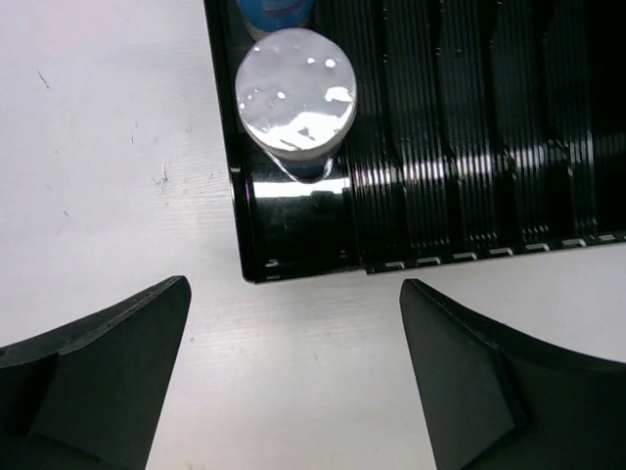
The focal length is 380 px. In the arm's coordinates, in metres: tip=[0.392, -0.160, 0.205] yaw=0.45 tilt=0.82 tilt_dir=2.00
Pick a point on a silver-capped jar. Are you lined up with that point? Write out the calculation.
Silver-capped jar: at (296, 93)
Going straight down, the gripper lands at: (300, 248)
Offset right in the picture ~ 0.000 m
Offset up in the picture ~ 0.080 m
Picture right, in the arm's axes = (cos(yaw), sin(yaw)) = (cos(0.45), sin(0.45)) = (0.900, 0.435)
Picture up, in the arm's axes = (-sin(yaw), cos(yaw)) = (-0.435, 0.900)
Move = offset right * picture right + offset up * picture up = 0.000 * (0.900, 0.435) + 0.080 * (-0.435, 0.900) = (-0.035, 0.072) m
New position = tip + move = (0.392, -0.160) + (-0.035, 0.072) = (0.357, -0.088) m
Distance to move = sqrt((-0.035)**2 + 0.072**2) = 0.080 m
Lined up (within 0.02 m)? 0.080 >= 0.02, so no
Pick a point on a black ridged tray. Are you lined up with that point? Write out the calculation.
Black ridged tray: at (469, 147)
Going straight down, the gripper lands at: (300, 248)
Offset right in the picture ~ 0.140 m
Offset up in the picture ~ 0.085 m
Picture right, in the arm's axes = (cos(yaw), sin(yaw)) = (cos(0.45), sin(0.45)) = (0.900, 0.435)
Picture up, in the arm's axes = (-sin(yaw), cos(yaw)) = (-0.435, 0.900)
Move = offset right * picture right + offset up * picture up = 0.140 * (0.900, 0.435) + 0.085 * (-0.435, 0.900) = (0.089, 0.137) m
New position = tip + move = (0.392, -0.160) + (0.089, 0.137) = (0.481, -0.023) m
Distance to move = sqrt(0.089**2 + 0.137**2) = 0.163 m
Lined up (within 0.02 m)? 0.163 >= 0.02, so no
